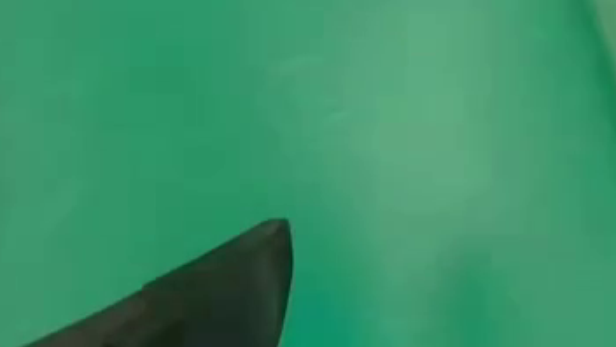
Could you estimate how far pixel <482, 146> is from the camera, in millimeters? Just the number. 160
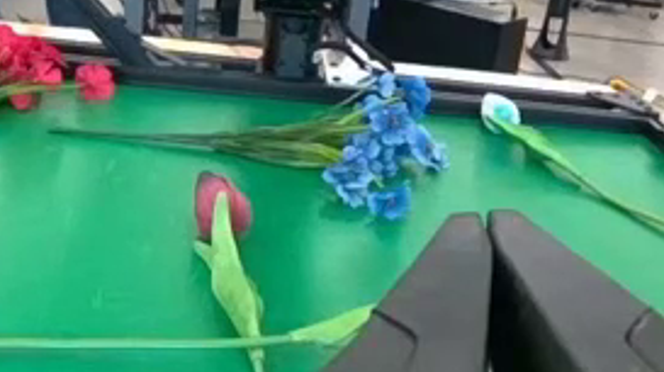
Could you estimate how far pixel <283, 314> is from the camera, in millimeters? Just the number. 423
